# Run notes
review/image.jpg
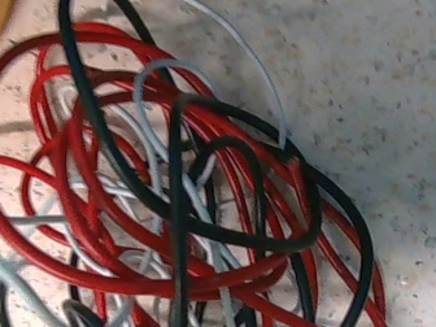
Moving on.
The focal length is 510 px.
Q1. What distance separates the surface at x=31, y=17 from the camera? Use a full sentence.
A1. From the lens, the surface at x=31, y=17 is about 18.8 cm away.

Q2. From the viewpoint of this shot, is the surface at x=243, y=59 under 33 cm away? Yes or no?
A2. yes

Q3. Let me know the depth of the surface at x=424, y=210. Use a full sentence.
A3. Looking through the camera, the surface at x=424, y=210 is about 14.4 cm away.

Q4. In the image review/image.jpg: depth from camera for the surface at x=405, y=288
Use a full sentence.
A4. The camera's distance to the surface at x=405, y=288 comes out to 14.5 cm.

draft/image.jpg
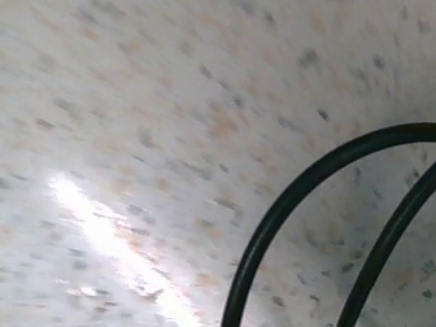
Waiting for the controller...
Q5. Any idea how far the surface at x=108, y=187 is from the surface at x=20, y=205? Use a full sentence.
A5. The direct distance between the surface at x=108, y=187 and the surface at x=20, y=205 works out to 2.5 cm.

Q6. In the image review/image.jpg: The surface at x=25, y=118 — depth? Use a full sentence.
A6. The distance between the lens and the surface at x=25, y=118 is 18.9 cm.

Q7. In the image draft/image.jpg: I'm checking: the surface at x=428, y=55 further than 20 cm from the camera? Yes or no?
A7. no

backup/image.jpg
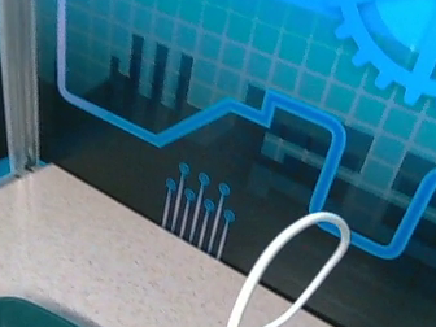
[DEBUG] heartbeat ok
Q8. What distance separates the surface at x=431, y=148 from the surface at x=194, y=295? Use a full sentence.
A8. The distance separating the surface at x=431, y=148 and the surface at x=194, y=295 is roughly 37.8 cm.

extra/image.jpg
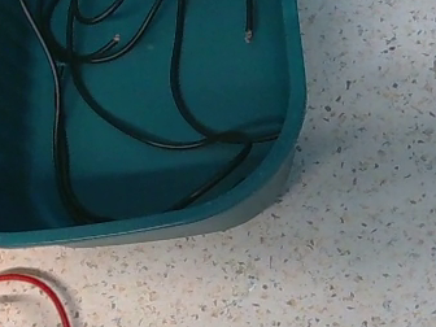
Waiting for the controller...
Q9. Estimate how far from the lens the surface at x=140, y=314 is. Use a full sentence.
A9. Relative to the camera, the surface at x=140, y=314 sits at a depth of 23.6 cm.

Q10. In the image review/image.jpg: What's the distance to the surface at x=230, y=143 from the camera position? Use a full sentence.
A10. Judging by eye, the surface at x=230, y=143 is 14.7 cm from the camera.

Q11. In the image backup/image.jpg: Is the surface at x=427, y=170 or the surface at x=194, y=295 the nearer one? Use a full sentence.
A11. Of the surface at x=427, y=170 and the surface at x=194, y=295, the shallower in depth is the surface at x=427, y=170.

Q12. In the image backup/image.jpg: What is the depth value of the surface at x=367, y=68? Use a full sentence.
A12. The depth of the surface at x=367, y=68 is 58.4 cm.

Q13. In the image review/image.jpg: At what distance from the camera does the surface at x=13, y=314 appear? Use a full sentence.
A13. The depth of the surface at x=13, y=314 is 19.2 cm.

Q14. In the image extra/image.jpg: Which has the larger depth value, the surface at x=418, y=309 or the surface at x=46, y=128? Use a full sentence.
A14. Between the surface at x=418, y=309 and the surface at x=46, y=128, the greater distance from the camera belongs to the surface at x=46, y=128.

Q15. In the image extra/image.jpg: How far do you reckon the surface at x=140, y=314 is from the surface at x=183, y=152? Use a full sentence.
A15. As the crow flies, the surface at x=140, y=314 to the surface at x=183, y=152 is 8.2 cm.

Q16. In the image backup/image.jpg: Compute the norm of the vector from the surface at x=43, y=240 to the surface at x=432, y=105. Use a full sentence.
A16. Taking depth into account, the surface at x=43, y=240 and the surface at x=432, y=105 are 57.1 cm apart.

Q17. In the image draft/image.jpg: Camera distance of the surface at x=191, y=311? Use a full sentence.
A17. The surface at x=191, y=311 lies at roughly 12.5 cm from the camera.

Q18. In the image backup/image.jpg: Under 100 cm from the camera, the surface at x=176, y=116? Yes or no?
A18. yes

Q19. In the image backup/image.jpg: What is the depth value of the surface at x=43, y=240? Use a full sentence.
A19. From the lens, the surface at x=43, y=240 is about 76.7 cm away.

